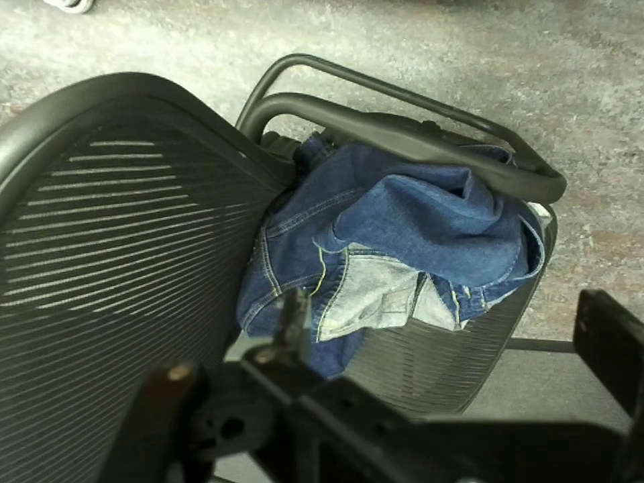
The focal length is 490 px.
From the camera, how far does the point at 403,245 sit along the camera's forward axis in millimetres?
492

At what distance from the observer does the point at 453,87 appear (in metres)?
1.100

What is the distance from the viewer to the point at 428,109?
43.83 inches

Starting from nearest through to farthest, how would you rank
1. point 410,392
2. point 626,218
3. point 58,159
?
point 58,159 < point 410,392 < point 626,218

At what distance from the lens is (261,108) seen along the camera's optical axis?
0.523m

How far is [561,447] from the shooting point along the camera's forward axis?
0.086m

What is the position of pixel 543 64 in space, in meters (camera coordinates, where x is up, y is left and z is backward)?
(0.390, -0.487, -1.064)

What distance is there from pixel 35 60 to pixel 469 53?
3.240 ft

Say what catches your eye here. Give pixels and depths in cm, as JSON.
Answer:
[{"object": "blue denim jacket", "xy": [410, 215], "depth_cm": 50.2}]

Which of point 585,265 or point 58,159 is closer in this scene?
point 58,159

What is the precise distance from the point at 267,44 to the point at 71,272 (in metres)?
0.870

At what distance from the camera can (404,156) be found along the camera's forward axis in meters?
0.517

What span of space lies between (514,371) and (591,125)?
27.06 inches

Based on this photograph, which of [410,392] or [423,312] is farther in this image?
[410,392]

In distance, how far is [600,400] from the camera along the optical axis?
4.568 feet

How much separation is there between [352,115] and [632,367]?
1.378 ft

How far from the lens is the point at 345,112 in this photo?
509mm

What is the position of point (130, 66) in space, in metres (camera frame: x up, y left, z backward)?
(0.401, 0.438, -1.152)
